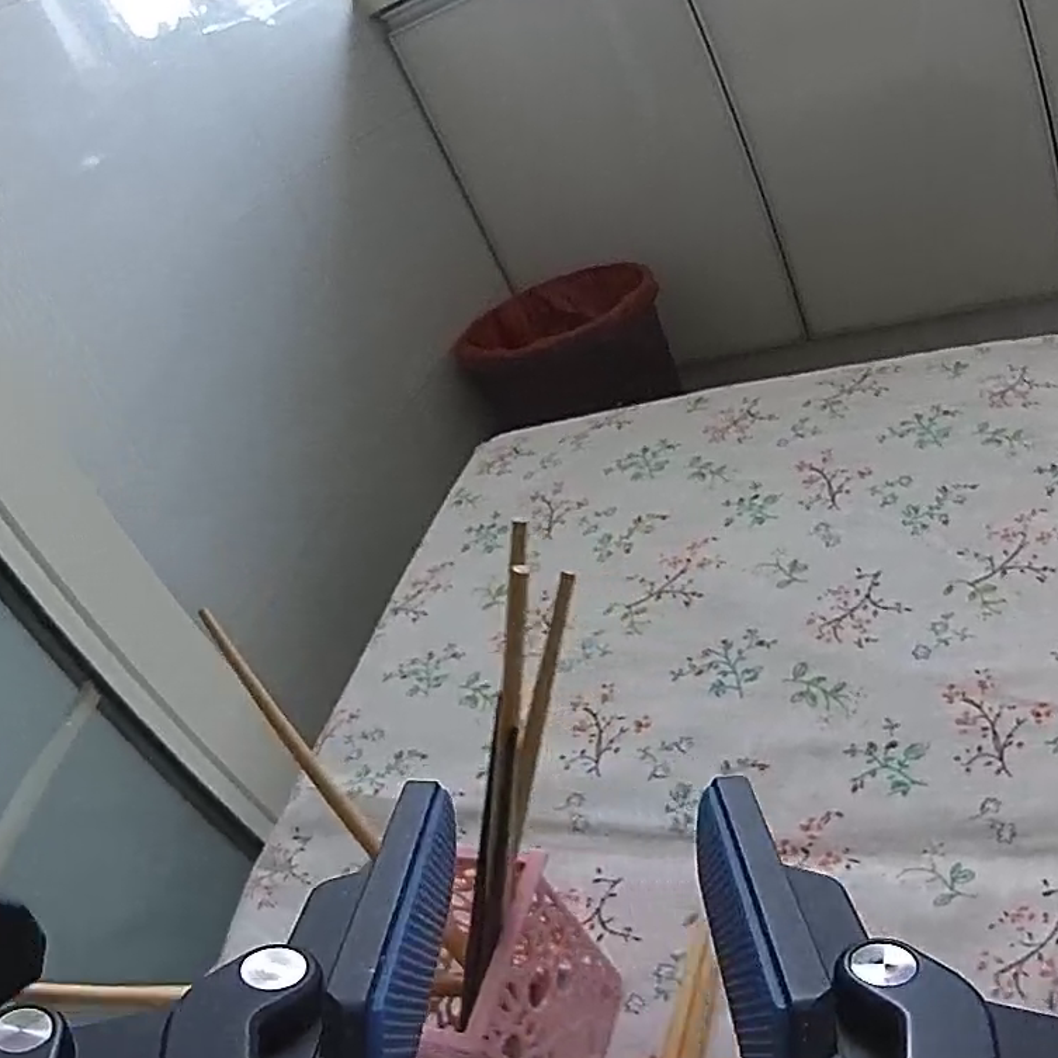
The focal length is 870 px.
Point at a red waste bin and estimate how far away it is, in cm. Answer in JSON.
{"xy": [571, 346], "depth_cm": 93.6}
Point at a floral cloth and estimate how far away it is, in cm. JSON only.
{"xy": [1032, 645], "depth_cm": 37.9}
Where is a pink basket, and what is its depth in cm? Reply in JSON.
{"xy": [531, 1050], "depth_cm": 27.1}
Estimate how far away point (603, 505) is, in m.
0.605
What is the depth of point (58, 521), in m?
0.429
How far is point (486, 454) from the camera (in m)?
0.727
